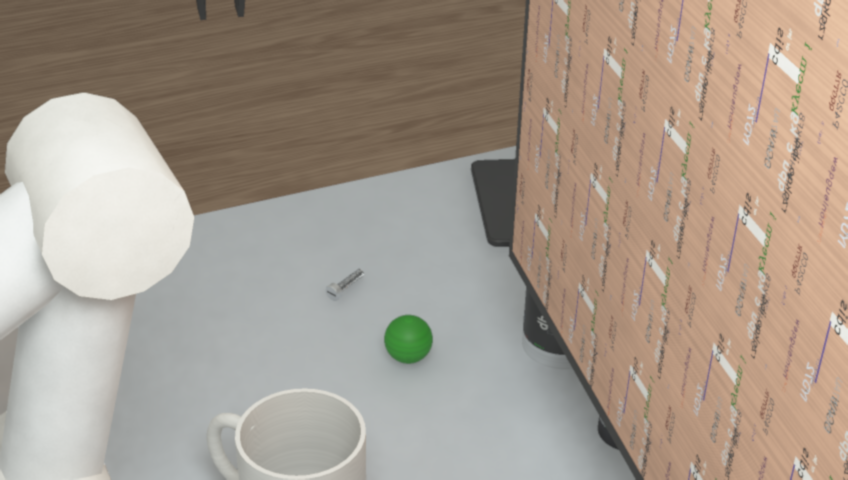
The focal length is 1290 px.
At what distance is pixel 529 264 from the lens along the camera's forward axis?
927mm

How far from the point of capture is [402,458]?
96.2cm

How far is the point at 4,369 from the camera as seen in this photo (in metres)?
0.871

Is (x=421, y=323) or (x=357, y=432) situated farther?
(x=421, y=323)

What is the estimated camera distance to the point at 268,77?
3173mm

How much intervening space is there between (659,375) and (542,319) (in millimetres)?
305

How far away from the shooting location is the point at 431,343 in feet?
3.410

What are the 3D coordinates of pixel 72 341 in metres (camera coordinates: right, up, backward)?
(-0.178, -0.051, -0.654)

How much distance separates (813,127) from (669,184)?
0.149 m

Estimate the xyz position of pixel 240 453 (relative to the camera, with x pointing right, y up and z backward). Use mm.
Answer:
(-118, -137, -829)

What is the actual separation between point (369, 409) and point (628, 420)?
28.0 centimetres

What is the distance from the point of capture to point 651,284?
0.718m

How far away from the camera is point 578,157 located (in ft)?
2.626

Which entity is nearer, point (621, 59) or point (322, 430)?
point (621, 59)

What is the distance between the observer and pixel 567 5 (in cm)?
78.2

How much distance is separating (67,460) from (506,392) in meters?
0.420

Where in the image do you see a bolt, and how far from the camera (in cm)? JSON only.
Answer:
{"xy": [342, 285], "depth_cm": 111.9}
